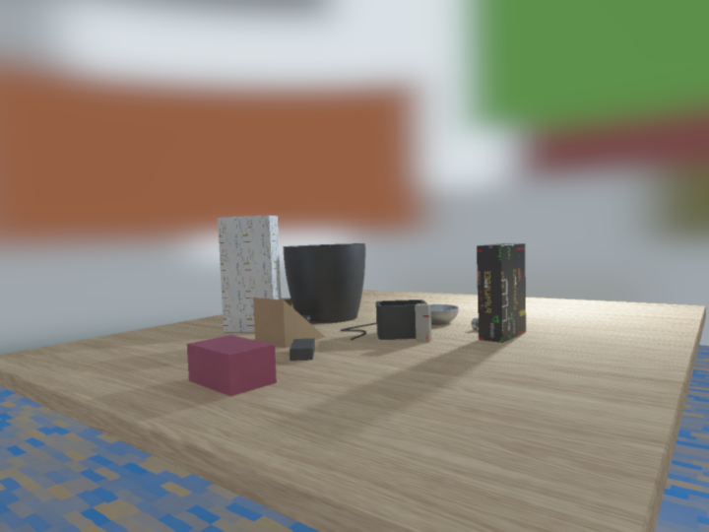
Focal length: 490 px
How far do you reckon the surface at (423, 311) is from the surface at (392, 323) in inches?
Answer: 2.7 in
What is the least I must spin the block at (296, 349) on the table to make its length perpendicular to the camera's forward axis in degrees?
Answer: 88°
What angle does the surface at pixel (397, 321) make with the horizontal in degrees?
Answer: 90°
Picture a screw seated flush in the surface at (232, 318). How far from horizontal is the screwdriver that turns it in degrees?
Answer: 0°
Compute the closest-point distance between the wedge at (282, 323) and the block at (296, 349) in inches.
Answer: 0.9 in
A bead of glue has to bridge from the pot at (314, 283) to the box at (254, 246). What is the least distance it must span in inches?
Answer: 1.7 in
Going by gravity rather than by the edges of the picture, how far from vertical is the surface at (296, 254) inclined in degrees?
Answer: 2°
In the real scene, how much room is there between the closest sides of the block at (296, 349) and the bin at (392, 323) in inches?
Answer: 5.1 in
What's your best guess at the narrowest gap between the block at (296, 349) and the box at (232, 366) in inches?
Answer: 3.4 in
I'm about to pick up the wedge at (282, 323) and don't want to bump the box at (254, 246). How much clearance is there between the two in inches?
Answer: 1.7 in
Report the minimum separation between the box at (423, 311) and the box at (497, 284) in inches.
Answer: 3.3 in
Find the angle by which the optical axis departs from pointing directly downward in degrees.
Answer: 86°
